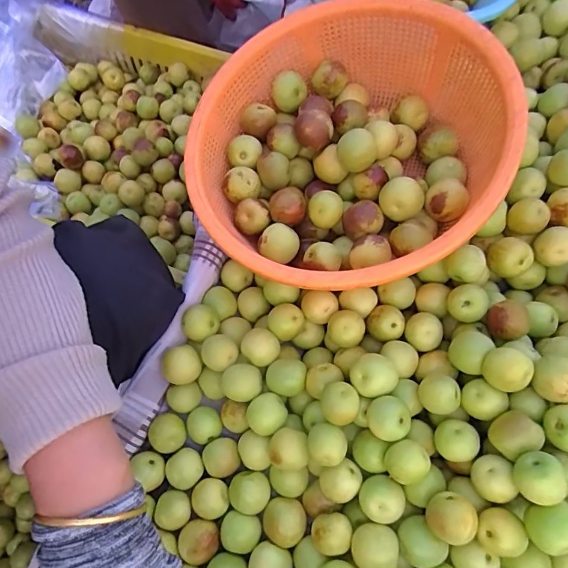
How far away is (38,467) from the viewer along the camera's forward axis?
0.726 ft

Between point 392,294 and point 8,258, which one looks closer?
point 8,258

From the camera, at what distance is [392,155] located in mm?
411

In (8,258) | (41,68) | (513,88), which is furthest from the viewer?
(41,68)

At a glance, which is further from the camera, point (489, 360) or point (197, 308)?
point (197, 308)

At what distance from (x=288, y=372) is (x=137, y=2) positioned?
2.301ft

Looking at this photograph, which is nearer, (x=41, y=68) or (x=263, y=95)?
(x=263, y=95)

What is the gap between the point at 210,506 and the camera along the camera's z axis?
13.26 inches

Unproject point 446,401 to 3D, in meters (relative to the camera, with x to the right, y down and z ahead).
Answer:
(0.120, 0.088, 0.316)

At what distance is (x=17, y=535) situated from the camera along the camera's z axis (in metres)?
0.509

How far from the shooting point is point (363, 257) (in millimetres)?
357

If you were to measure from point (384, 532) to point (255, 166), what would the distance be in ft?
1.070

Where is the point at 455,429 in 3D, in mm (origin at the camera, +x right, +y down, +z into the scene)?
(125, 107, 310)

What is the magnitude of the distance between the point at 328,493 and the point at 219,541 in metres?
0.099

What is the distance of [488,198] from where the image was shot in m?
0.309

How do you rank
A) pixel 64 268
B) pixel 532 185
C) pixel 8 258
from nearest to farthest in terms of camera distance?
pixel 8 258 → pixel 64 268 → pixel 532 185

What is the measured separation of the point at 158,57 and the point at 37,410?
27.64 inches

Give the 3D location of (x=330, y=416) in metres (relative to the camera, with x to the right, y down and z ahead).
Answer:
(0.035, 0.101, 0.319)

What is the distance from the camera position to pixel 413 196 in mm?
357

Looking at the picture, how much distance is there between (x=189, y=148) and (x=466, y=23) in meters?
0.253

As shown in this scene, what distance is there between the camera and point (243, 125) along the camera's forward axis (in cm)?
42.7

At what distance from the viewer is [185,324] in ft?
1.214

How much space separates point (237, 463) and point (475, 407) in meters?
0.193
